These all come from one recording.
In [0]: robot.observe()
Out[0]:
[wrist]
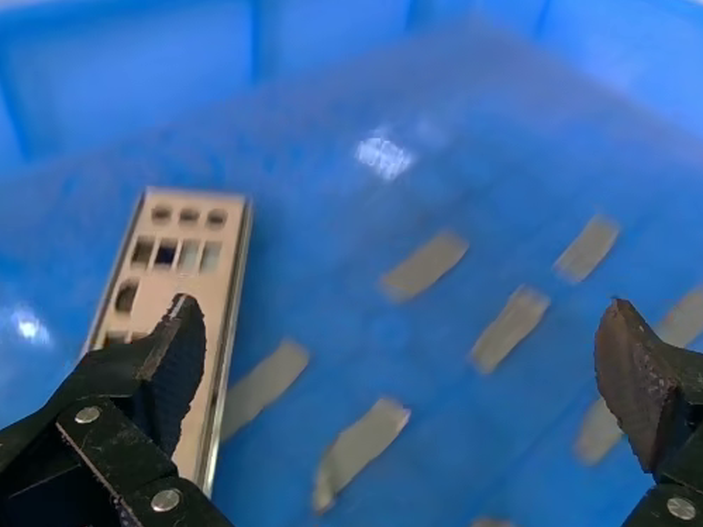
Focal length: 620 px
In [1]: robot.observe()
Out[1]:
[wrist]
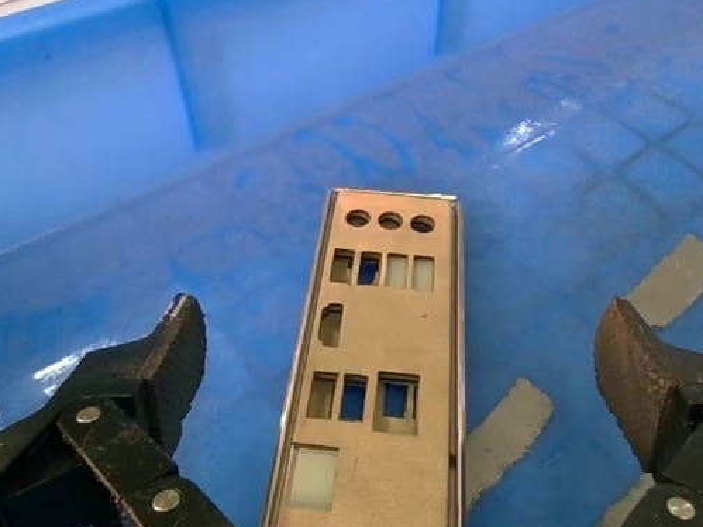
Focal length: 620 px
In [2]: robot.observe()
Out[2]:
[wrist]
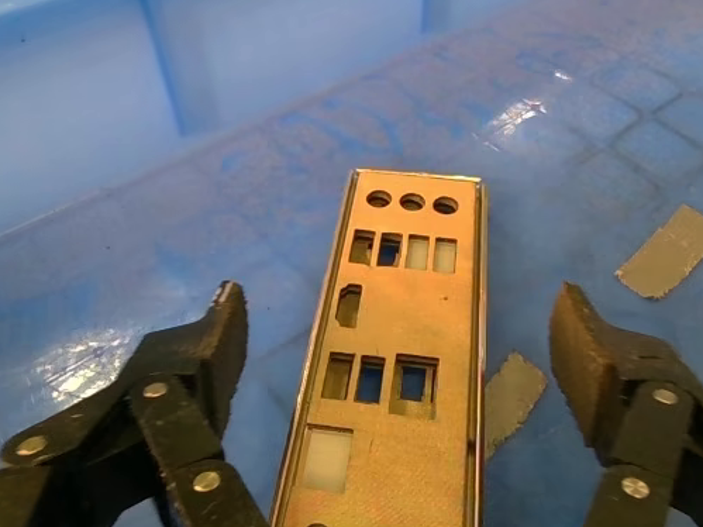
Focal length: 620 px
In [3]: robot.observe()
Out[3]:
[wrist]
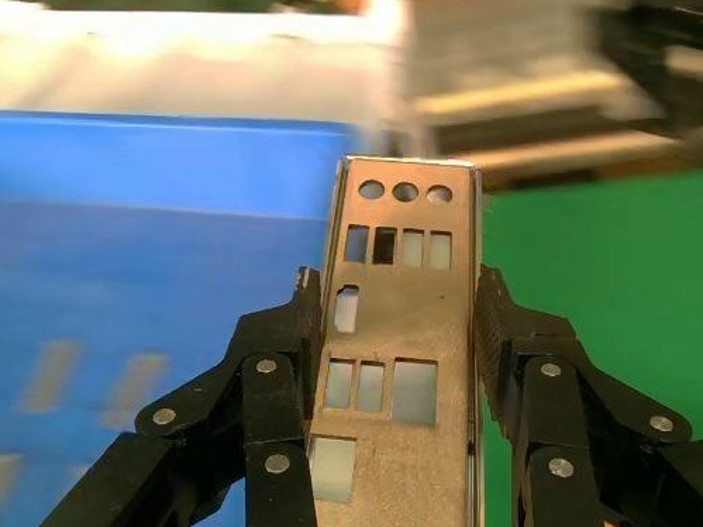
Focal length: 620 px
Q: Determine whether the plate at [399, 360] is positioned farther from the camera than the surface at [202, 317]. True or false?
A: False.
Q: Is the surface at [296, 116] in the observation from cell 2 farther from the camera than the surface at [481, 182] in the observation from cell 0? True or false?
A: False.
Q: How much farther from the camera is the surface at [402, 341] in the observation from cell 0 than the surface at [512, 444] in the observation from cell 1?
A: 0.066 m.
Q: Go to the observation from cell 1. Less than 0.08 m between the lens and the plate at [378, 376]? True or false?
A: False.
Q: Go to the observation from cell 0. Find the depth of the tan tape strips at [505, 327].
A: 0.243 m.
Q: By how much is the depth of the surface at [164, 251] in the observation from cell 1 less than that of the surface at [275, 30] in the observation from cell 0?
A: 0.120 m.
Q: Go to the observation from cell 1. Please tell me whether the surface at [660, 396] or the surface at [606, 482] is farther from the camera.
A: The surface at [606, 482].
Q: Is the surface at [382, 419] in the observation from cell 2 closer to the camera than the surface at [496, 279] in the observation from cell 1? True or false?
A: True.
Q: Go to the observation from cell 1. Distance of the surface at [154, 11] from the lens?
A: 0.199 m.
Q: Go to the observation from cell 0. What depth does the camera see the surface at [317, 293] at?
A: 0.247 m.
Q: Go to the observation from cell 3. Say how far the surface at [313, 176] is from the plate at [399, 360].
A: 0.260 m.
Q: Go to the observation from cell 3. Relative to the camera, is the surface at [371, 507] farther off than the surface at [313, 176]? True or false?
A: False.
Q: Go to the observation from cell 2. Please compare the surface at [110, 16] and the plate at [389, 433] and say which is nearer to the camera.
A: The plate at [389, 433].
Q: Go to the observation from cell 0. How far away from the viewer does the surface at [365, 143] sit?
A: 0.322 m.
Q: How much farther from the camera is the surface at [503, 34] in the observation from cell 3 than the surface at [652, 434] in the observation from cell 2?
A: 1.301 m.
